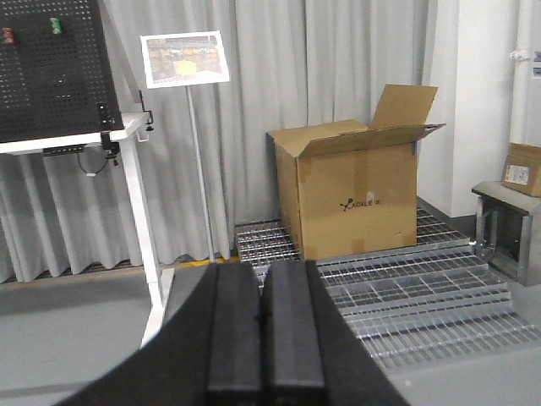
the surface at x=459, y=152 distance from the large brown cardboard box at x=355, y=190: 87 cm
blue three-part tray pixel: Not visible
